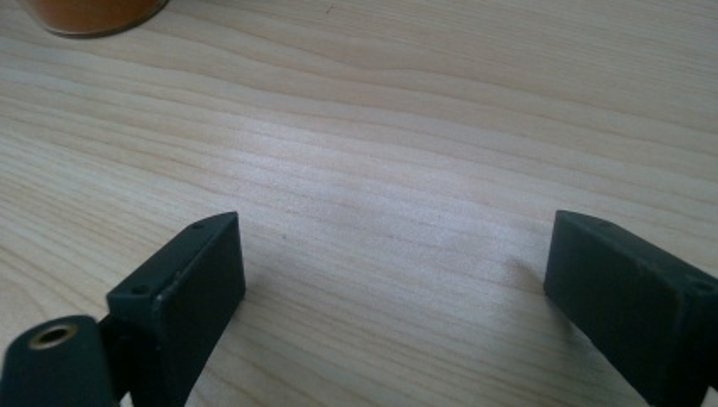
### What's the camera depth reading for the surface at (515,55) (millimeters)? Digits only.
107

### Give the 3D distance separating the surface at (459,375) and the surface at (342,241). Give it in millimeters. Digits only.
34

### Looking at this photo, what's the depth of the surface at (459,375) (millimeters)? Digits only.
67

### How far off is the surface at (627,61) from the surface at (400,323) (millimeters)? Digits only.
101

### Distance of the surface at (627,61) from the lens (millimeters)? Digits only.
106

### Tell me the distance from the viewpoint to the surface at (342,241). Give it in millimeters. Digits only.
79

### Please report the distance between the lens and the surface at (283,216). Give it in millimeters. Digits only.
82

### Distance of the surface at (456,211) from the lens (millimeters)? Digits only.
83

